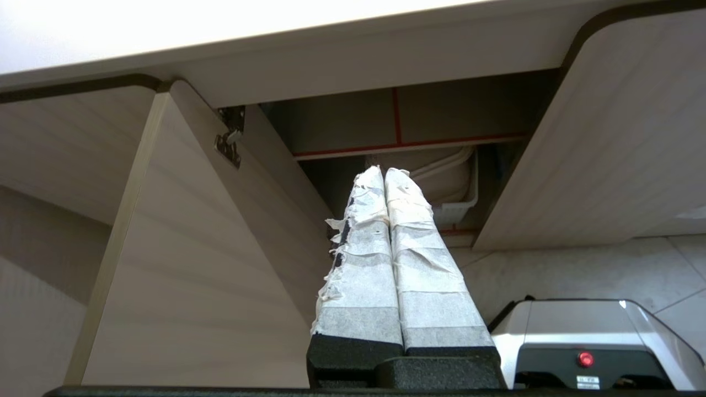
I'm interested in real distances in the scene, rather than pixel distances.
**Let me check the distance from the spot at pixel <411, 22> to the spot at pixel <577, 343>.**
77.8cm

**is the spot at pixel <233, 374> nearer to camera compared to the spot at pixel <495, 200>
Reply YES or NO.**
YES

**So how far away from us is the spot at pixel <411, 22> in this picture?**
30.2cm

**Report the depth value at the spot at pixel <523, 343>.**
78.1cm

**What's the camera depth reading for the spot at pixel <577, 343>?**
76.3cm

